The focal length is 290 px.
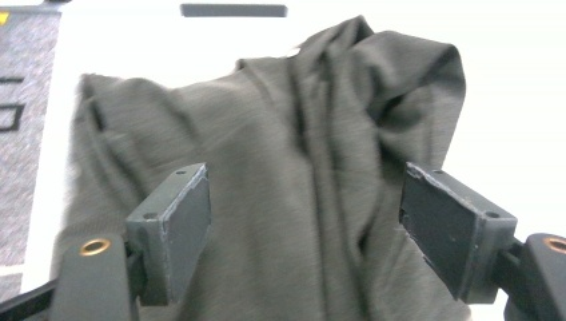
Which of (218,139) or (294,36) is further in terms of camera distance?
(294,36)

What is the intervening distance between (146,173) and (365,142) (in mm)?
175

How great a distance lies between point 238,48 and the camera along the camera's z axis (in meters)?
0.293

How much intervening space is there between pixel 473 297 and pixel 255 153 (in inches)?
6.56

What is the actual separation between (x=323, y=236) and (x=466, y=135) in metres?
0.194

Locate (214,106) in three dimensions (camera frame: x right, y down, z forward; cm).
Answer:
(-5.3, -4.2, 22.5)

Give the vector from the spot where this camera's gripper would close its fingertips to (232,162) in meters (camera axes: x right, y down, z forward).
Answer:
(-0.047, -0.006, 0.106)

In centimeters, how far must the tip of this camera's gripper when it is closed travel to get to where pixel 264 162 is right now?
10.7

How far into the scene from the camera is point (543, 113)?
33.4 cm

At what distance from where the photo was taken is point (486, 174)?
287mm

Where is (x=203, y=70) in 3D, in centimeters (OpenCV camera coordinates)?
(-7.6, -8.7, 27.8)

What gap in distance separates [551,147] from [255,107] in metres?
0.329

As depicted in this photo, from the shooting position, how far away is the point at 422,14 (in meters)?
0.362

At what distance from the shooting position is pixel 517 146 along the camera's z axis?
1.010 ft

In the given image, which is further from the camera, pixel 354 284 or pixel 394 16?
pixel 394 16

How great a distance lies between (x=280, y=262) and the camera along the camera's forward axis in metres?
0.214

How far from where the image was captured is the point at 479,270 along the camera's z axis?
71 mm

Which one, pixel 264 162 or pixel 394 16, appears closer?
pixel 264 162

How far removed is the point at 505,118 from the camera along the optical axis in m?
0.320

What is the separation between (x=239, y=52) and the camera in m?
0.292

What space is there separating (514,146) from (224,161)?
30.5 cm

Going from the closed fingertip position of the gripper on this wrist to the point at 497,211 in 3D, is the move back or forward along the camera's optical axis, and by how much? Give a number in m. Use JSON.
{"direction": "back", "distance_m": 0.042}

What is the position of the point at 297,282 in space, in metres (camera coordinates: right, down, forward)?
(0.010, 0.089, 0.211)

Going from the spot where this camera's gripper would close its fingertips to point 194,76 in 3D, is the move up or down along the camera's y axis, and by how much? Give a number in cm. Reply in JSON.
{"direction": "up", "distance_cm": 8.7}

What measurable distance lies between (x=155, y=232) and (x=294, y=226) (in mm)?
156
